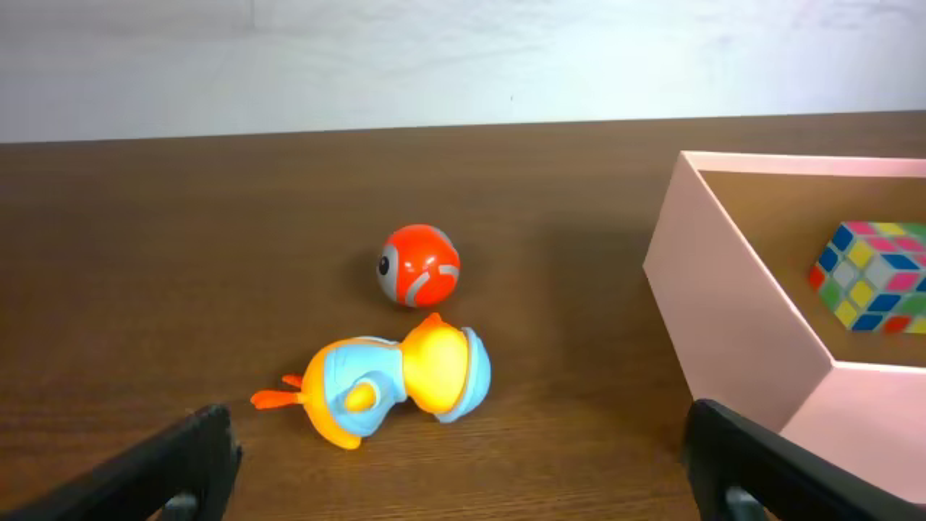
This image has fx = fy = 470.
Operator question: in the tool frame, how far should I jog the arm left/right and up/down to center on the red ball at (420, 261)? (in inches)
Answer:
1.2 inches left; 2.5 inches down
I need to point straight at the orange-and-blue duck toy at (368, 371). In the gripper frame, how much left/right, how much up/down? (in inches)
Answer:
1.9 inches left; 3.2 inches down
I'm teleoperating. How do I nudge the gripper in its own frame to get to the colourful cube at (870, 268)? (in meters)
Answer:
0.266 meters right; 0.066 meters down; 0.203 meters forward
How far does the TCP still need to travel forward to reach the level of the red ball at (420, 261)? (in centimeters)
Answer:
Approximately 20.8 centimeters
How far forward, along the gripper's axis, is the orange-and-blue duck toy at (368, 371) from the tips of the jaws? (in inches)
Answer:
Approximately 4.6 inches
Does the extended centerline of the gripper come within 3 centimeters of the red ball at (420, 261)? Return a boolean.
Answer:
False
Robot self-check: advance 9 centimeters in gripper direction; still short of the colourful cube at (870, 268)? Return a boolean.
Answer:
True
